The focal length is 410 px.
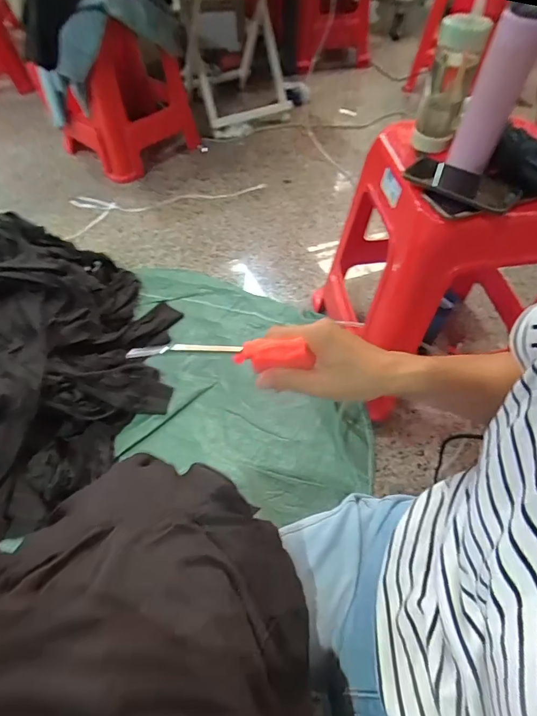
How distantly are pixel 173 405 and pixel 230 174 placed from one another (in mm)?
906

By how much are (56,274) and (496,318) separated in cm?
106.5

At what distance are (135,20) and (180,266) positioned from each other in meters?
0.64

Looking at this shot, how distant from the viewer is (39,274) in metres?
0.85

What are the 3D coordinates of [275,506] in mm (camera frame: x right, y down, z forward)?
(14, 296, 824)

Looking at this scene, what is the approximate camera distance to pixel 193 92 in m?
1.63

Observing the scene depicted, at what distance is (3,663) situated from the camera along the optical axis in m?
0.24

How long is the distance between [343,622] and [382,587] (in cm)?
7.2

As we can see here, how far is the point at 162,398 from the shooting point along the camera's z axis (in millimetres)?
936

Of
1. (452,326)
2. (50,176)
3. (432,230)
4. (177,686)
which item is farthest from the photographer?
(50,176)

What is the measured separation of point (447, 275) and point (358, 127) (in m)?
1.12

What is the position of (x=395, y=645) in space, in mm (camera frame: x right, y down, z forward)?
(106, 238, 343)

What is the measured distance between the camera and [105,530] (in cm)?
36.9

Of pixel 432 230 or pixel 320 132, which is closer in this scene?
pixel 432 230

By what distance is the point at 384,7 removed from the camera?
1.67m

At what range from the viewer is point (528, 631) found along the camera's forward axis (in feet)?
0.79

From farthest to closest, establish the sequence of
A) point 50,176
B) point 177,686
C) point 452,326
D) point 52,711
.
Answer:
point 50,176 → point 452,326 → point 177,686 → point 52,711

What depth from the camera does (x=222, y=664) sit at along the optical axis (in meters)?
0.32

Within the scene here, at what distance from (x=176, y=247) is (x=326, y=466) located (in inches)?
31.10

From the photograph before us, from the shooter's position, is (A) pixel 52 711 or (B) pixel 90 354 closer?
(A) pixel 52 711

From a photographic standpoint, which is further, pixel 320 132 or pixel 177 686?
pixel 320 132

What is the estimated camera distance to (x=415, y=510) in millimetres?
423

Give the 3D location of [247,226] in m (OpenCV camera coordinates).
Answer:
(-0.068, -0.416, 1.301)
